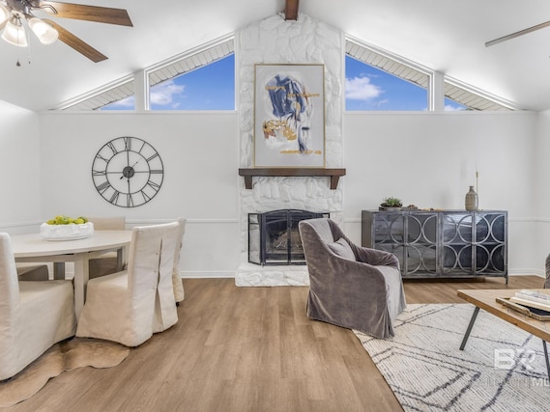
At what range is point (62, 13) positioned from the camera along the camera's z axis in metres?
2.10

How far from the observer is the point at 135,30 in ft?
11.8

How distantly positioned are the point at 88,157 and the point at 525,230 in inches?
246

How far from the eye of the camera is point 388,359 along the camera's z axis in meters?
2.11

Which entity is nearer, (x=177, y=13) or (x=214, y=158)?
(x=177, y=13)

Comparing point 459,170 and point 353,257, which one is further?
point 459,170

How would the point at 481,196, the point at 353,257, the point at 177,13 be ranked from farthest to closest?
the point at 481,196 > the point at 177,13 > the point at 353,257

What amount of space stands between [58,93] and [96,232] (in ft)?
7.04

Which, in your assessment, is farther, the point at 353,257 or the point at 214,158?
the point at 214,158

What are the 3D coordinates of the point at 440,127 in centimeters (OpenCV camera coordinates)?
(236, -112, 441)

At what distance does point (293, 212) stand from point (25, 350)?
2.99 metres

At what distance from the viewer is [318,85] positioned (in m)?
4.36

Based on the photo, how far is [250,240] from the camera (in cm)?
438

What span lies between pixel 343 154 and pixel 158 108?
8.97 ft

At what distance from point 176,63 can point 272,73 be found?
144cm

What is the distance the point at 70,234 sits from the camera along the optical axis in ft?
8.78

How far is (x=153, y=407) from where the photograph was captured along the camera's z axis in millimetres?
1676

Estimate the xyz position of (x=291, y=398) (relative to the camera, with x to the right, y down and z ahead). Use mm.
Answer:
(92, 1072, 1733)

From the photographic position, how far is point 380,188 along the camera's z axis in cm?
444

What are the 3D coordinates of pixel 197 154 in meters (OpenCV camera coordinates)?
(-1.08, -0.72, 4.42)

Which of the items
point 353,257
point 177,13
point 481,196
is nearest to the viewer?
point 353,257

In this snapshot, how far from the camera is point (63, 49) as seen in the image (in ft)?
11.2

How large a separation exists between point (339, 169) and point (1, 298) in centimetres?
357
